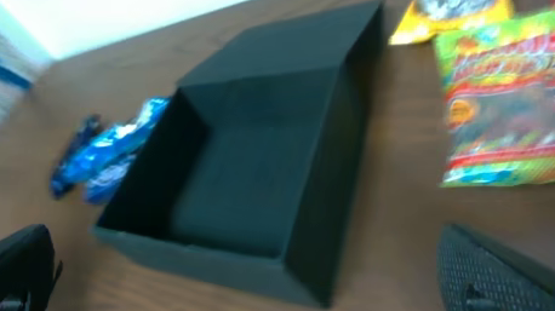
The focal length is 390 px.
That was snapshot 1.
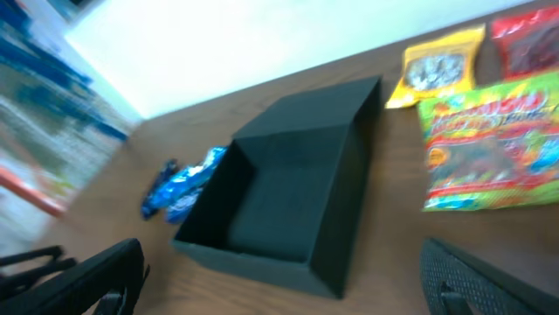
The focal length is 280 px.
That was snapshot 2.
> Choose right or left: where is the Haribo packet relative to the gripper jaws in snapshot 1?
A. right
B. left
A
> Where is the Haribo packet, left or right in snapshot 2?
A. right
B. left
A
